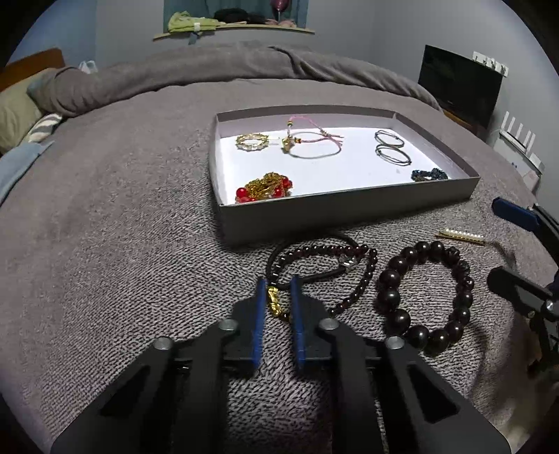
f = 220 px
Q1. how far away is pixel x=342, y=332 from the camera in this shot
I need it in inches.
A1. The depth is 2.8 inches.

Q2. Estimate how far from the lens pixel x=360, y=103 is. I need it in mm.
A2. About 432 millimeters.

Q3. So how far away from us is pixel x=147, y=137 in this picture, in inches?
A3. The depth is 10.2 inches.

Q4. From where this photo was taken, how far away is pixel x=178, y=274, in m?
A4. It's roughly 0.116 meters from the lens.

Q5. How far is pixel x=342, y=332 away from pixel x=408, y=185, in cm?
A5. approx 12.0 centimeters

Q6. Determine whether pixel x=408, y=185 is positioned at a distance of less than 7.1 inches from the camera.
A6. Yep

